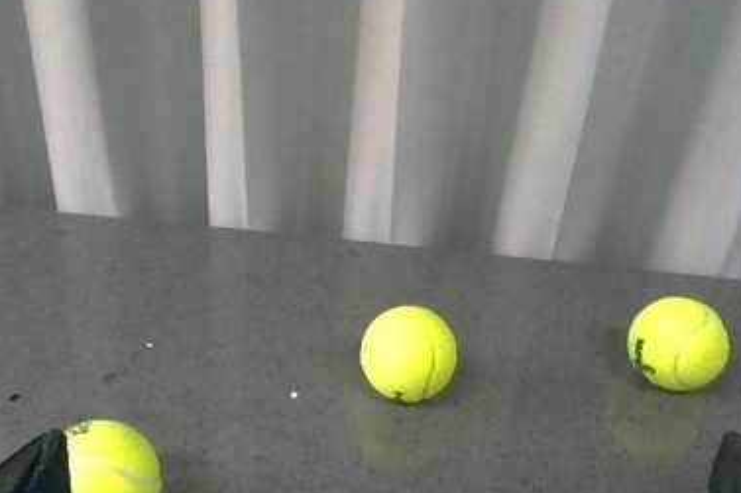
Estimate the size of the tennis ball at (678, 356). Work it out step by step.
True span ≈ 6.7 cm
Edges: (678, 297), (678, 389)
Span in the image = 389 - 297 = 92 px
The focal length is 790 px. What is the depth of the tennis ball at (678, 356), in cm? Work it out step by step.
Depth = focal length * true span / span in the image = 790 * 6.7 / 92 = 57.5 cm
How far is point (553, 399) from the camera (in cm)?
57.0
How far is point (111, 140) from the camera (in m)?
0.750
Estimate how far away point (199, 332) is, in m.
0.619
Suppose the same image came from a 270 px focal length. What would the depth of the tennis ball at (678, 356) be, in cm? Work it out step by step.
Depth = focal length * true span / span in the image = 270 * 6.7 / 92 = 19.7 cm
